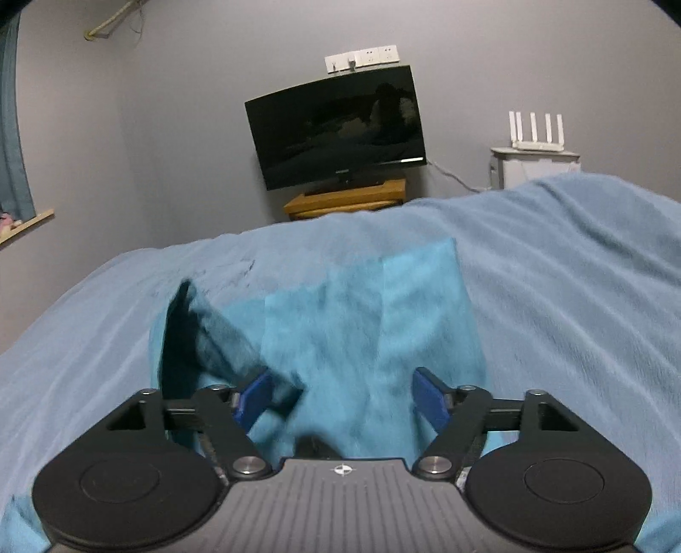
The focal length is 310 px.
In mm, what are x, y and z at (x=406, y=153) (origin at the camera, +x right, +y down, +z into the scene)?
(296, -636, 1340)

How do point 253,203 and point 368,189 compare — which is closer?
point 368,189

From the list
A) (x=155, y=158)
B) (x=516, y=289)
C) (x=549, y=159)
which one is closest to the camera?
(x=516, y=289)

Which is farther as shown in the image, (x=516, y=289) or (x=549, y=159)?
(x=549, y=159)

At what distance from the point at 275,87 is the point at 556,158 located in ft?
4.595

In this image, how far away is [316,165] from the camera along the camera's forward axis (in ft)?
4.671

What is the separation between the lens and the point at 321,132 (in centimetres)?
133.9

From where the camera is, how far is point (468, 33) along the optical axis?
1.043 meters

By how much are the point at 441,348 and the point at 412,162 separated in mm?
1344

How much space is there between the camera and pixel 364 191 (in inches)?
52.38

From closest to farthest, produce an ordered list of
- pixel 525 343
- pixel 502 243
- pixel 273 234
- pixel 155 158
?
pixel 525 343, pixel 502 243, pixel 273 234, pixel 155 158

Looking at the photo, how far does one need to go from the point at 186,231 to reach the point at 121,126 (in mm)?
943

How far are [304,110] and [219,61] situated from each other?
65.6 centimetres

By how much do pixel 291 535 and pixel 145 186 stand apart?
7.512ft

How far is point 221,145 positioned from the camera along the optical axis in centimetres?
155.1

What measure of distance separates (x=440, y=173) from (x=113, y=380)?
1530mm

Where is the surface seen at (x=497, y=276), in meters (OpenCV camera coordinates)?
(0.188, -0.018, 0.350)

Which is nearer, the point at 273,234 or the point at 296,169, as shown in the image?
the point at 273,234

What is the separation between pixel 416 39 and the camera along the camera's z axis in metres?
1.122

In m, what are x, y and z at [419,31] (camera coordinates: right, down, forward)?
(0.370, -1.242, 1.095)

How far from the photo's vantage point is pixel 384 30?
1.126 m

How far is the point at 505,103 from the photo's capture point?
3.886 feet

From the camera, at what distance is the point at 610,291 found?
0.268 metres
